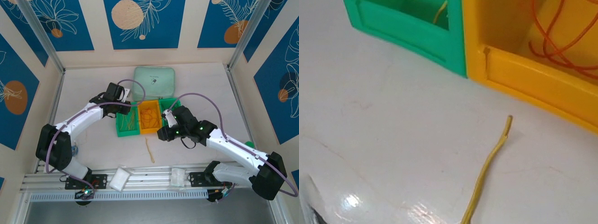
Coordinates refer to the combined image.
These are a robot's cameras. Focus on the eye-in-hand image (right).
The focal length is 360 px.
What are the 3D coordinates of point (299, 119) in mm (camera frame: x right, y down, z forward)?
(-147, 7, 346)

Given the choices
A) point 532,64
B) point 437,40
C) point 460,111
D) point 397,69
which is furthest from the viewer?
point 397,69

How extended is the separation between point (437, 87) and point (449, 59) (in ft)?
0.163

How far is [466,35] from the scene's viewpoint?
208 millimetres

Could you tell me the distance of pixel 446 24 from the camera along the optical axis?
28.0 cm

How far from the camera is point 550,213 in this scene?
0.714 feet

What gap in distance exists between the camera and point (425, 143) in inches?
10.70

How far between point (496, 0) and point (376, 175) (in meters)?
0.166

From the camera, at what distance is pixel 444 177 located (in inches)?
10.16

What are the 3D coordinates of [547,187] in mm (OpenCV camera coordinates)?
(63, 48, 223)

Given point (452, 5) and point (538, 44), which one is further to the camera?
point (538, 44)

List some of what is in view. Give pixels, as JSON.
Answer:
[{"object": "loose yellow cable", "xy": [475, 200]}]

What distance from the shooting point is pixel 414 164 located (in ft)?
0.894

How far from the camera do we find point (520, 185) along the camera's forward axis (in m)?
0.230

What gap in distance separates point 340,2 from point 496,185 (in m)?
0.238

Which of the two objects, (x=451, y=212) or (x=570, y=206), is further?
(x=451, y=212)

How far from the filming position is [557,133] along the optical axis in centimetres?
22.7

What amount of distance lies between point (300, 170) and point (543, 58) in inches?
9.55
